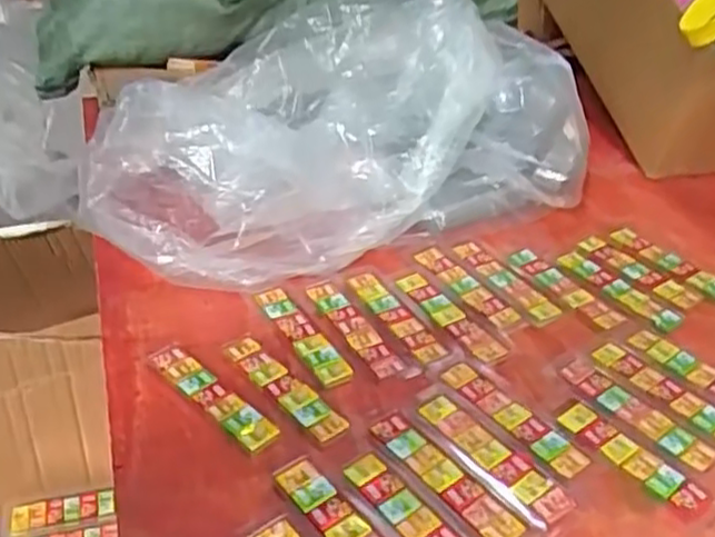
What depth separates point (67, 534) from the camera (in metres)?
0.77

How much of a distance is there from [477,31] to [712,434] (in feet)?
1.33

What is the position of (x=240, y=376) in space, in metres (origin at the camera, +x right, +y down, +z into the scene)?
(-0.087, 0.080, 0.565)

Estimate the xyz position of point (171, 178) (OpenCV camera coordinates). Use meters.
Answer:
(-0.165, -0.080, 0.672)

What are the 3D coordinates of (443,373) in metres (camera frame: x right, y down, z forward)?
(0.064, 0.078, 0.571)

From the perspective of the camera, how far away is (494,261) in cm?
70.2

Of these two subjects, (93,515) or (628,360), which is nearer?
(628,360)

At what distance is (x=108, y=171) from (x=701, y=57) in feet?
1.89

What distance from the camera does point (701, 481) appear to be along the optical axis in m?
0.51

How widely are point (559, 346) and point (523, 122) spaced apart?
26.4cm

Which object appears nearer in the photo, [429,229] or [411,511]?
[411,511]

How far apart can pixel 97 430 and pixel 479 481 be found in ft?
1.50

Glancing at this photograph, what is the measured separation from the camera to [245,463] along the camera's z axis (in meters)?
0.50

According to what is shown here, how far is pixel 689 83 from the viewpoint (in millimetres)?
788

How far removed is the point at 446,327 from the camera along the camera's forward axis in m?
0.62

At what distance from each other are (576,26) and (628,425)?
702 millimetres

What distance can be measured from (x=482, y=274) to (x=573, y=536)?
0.27 meters

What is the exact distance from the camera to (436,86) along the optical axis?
0.71 m

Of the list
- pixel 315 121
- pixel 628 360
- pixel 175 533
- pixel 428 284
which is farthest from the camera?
pixel 315 121

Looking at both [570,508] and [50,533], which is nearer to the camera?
[570,508]

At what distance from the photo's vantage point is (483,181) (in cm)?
75.2

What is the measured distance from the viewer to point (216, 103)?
0.66 meters

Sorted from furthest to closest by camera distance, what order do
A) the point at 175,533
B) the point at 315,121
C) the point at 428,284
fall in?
the point at 315,121 → the point at 428,284 → the point at 175,533
